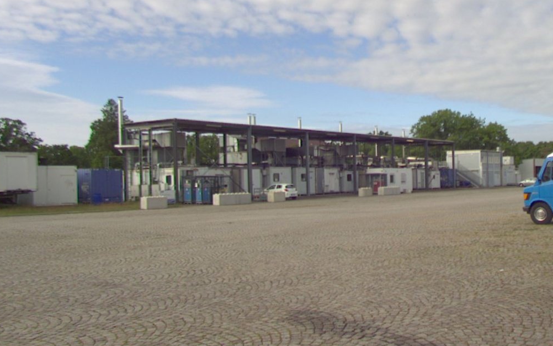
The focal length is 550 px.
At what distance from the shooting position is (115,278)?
35.9 feet

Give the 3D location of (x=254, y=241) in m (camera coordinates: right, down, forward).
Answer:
(-0.60, 1.92, 16.05)

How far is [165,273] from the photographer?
11150mm

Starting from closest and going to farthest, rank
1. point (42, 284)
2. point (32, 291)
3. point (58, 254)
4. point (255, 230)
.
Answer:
point (32, 291)
point (42, 284)
point (58, 254)
point (255, 230)

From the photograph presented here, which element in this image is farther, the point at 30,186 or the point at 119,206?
the point at 119,206

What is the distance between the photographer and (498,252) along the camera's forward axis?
35.4ft

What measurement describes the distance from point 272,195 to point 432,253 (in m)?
40.3

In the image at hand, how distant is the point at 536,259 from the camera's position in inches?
376

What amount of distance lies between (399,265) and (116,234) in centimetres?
1384

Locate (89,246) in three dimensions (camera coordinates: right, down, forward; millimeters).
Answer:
(-5560, 2163, 17641)

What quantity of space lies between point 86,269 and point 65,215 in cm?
2729

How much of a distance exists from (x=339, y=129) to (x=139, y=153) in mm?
31275

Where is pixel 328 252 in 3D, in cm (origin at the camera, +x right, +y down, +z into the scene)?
(122, 180, 1276)

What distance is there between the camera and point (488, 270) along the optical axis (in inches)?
345

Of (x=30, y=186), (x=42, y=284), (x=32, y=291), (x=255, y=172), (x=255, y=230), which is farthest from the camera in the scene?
(x=255, y=172)

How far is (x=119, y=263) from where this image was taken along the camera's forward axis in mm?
13319

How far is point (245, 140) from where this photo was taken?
2254 inches

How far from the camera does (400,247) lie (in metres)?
12.6

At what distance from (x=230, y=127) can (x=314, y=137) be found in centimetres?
1599

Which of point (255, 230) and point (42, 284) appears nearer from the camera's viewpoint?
point (42, 284)

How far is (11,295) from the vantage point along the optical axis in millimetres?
9344

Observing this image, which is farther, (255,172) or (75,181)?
(255,172)

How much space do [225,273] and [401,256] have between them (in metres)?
3.61
